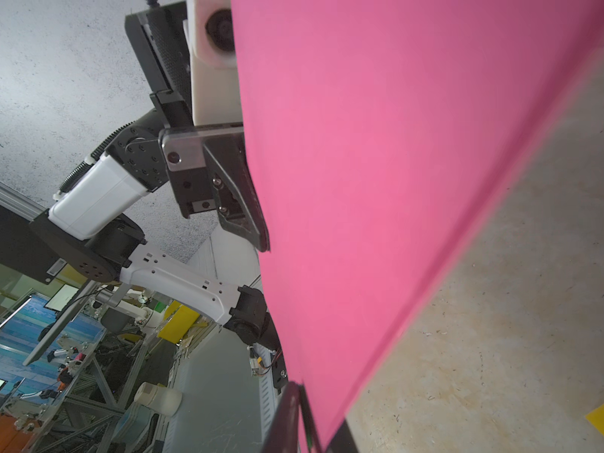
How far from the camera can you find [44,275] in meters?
0.728

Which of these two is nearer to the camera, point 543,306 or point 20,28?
point 543,306

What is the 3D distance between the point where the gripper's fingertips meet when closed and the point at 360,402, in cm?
32.7

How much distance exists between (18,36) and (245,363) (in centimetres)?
75.3

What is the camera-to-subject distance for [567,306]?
0.837 feet

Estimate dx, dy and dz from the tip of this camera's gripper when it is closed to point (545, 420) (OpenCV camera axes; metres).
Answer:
(0.223, 0.111, 0.127)

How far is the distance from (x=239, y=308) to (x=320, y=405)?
0.432 metres

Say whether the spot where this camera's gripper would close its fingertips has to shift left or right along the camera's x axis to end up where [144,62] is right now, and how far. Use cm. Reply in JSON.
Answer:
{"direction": "left", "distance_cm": 12.7}

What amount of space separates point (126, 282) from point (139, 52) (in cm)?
34.2

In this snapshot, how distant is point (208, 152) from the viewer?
15.8 cm

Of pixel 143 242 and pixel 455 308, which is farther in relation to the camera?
pixel 143 242

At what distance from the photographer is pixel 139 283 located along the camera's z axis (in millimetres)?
428

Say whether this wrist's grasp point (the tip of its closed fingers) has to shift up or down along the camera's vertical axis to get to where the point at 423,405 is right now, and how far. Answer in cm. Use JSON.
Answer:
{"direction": "down", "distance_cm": 14.8}

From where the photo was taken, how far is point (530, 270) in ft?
0.980

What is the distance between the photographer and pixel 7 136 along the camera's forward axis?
22.35 inches

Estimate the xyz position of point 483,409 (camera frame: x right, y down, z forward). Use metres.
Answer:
(0.192, 0.181, 0.254)

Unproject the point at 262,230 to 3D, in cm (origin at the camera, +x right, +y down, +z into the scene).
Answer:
(-2.1, 0.3, 13.3)

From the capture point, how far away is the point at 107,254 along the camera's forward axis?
1.304ft

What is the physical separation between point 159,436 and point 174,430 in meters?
0.061

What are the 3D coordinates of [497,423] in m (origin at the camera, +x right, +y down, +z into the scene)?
(0.198, 0.185, 0.240)

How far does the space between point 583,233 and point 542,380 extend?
166 millimetres

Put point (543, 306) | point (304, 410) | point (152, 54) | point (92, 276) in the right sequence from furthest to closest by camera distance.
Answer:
point (92, 276)
point (543, 306)
point (152, 54)
point (304, 410)

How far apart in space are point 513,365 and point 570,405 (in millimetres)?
48

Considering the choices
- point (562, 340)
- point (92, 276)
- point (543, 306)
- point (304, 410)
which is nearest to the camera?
point (304, 410)

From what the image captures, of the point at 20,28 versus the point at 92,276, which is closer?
the point at 92,276

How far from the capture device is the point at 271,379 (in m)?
0.502

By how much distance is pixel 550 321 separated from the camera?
257mm
